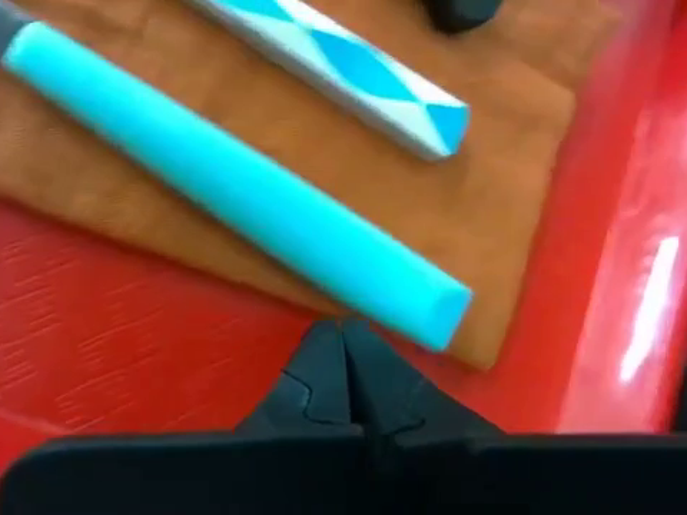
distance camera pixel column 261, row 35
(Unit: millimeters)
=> Measured from the camera, pixel column 261, row 35 is 111 mm away.
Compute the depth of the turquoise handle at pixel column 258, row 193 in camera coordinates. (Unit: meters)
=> The camera sees the turquoise handle at pixel column 258, row 193 at a depth of 0.103 m.
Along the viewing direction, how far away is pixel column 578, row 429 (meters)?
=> From the lens, pixel column 578, row 429 is about 0.154 m away.
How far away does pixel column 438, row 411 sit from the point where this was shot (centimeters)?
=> The estimated depth of pixel column 438, row 411 from the camera is 6.4 cm.
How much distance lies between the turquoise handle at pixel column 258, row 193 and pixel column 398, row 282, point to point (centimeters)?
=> distance from the turquoise handle at pixel column 258, row 193 to pixel column 398, row 282 is roughly 4.0 cm
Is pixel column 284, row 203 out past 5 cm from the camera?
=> Yes.
